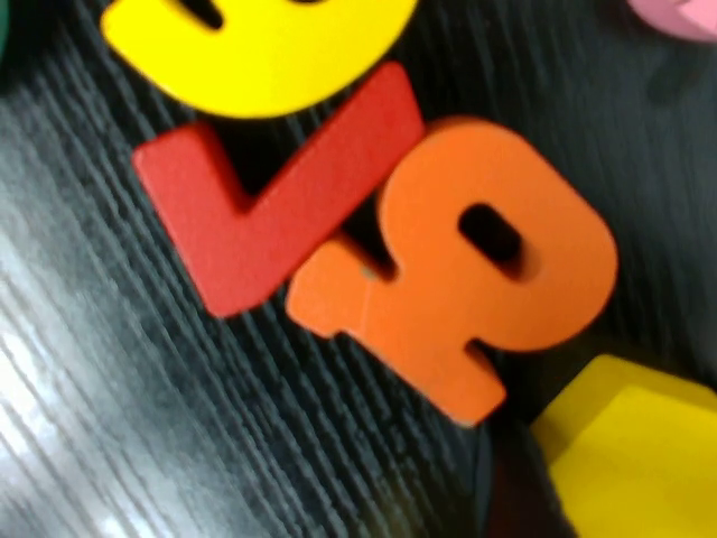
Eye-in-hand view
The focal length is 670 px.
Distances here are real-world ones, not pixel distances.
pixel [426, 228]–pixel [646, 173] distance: 2 inches.
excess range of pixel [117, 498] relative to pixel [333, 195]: 1 inch.
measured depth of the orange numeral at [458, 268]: 4 inches.
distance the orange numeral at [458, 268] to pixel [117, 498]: 3 inches.
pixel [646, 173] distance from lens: 5 inches.
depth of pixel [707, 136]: 4 inches.
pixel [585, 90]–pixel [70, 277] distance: 3 inches.
